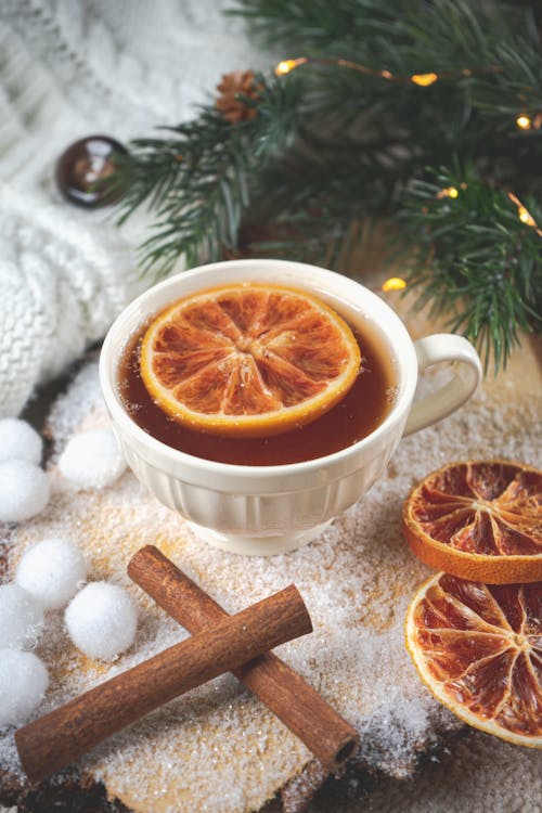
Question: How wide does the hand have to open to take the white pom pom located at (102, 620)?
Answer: Roughly 2.0cm.

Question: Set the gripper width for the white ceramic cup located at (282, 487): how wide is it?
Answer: Roughly 10.1cm.

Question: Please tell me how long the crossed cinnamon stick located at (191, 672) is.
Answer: Roughly 8.5cm.

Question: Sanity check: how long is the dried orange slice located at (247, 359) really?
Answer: Roughly 6.4cm.

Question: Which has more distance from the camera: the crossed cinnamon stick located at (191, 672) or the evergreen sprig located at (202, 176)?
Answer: The evergreen sprig.

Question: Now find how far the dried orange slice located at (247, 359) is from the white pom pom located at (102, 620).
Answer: Roughly 8.6cm.

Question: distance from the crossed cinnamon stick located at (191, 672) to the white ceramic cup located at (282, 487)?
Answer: Roughly 5.7cm.

